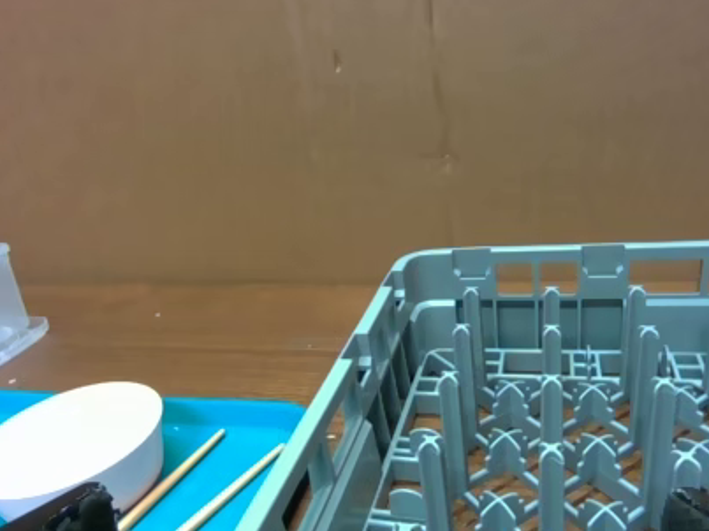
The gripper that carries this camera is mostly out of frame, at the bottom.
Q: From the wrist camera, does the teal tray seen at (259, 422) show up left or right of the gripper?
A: left
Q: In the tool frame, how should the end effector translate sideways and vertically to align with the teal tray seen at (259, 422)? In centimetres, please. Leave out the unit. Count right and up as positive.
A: [-9.8, -18.9]
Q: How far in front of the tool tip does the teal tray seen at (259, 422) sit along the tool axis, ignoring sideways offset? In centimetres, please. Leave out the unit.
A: 28.5
